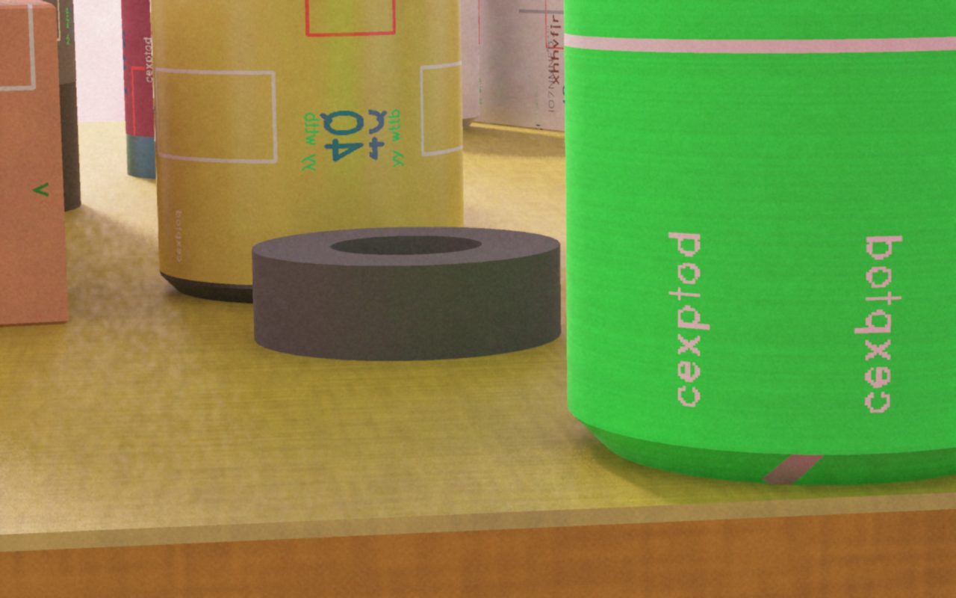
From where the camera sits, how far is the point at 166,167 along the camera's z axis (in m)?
0.551

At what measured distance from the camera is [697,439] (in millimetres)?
353

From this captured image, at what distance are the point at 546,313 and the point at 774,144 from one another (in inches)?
5.72

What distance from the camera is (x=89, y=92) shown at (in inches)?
123.26

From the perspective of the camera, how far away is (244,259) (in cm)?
53.7

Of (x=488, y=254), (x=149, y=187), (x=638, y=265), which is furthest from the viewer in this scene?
(x=149, y=187)

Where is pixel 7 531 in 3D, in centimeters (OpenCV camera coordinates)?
(-6.7, 3.3, 33.3)

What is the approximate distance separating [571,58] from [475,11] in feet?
2.203

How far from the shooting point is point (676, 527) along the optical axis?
1.119 ft

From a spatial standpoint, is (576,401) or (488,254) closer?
(576,401)

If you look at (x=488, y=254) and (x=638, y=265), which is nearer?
(x=638, y=265)

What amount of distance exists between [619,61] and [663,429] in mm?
56

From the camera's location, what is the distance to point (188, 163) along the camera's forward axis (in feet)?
1.778

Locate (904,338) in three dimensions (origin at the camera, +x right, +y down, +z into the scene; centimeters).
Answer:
(6.3, 0.6, 34.5)

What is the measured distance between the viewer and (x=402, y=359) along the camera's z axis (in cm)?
46.4

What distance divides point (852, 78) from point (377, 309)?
0.149 m

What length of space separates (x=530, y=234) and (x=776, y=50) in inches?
6.85

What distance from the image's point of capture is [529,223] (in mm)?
692

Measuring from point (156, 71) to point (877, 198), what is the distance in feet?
0.830

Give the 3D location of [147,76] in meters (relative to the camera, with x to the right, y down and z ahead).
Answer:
(-0.118, -0.079, 0.836)

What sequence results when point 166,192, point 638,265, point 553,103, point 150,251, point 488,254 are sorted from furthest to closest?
point 553,103
point 150,251
point 166,192
point 488,254
point 638,265

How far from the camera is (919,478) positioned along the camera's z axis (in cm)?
35.5

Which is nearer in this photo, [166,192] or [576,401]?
[576,401]
